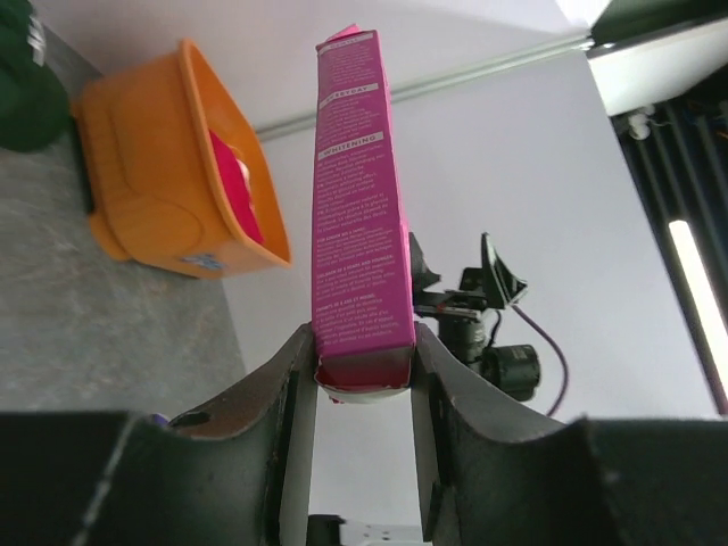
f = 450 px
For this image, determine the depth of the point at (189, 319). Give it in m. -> Somewhere near 0.727 meters.
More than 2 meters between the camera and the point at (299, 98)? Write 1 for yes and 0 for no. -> 0
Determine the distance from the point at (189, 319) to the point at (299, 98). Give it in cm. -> Just about 50.3 centimeters.
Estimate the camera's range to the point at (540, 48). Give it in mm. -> Roughly 998 millimeters from the viewpoint.
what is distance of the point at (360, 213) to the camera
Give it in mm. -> Estimated at 152 millimeters.
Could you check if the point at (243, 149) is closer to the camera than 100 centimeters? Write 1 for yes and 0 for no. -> 1
